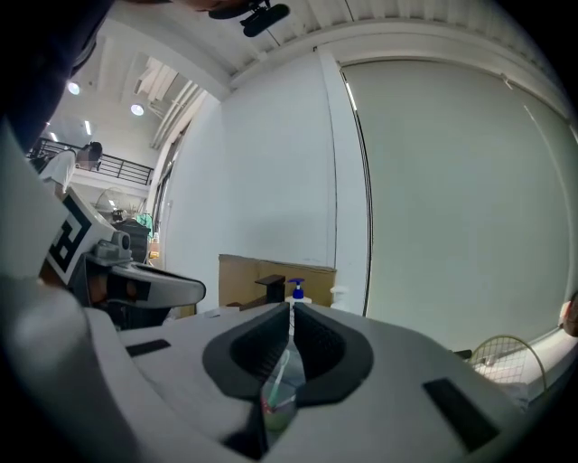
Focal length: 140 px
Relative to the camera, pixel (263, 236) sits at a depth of 0.580 metres.
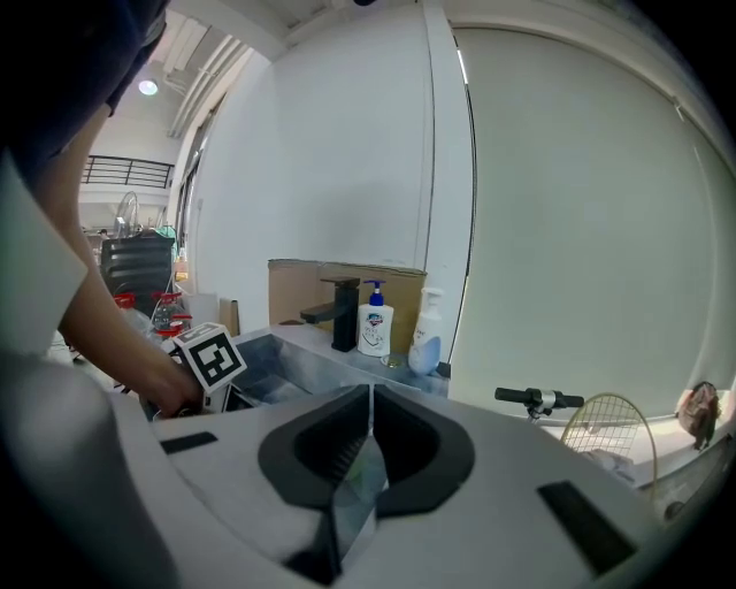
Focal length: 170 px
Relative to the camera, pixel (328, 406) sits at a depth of 0.074 metres.
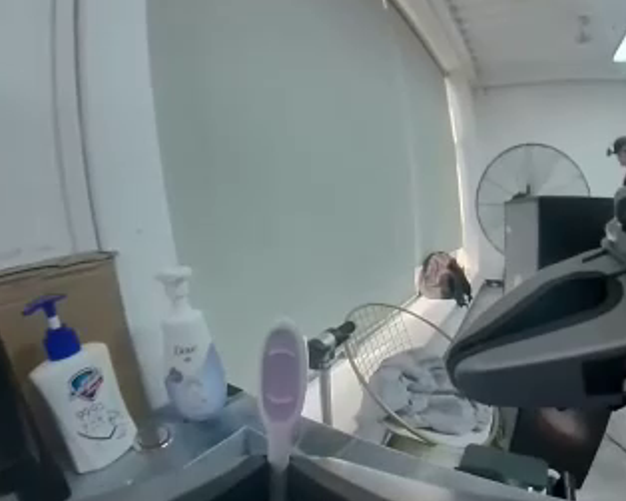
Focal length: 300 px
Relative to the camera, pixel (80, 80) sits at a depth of 0.294 metres.
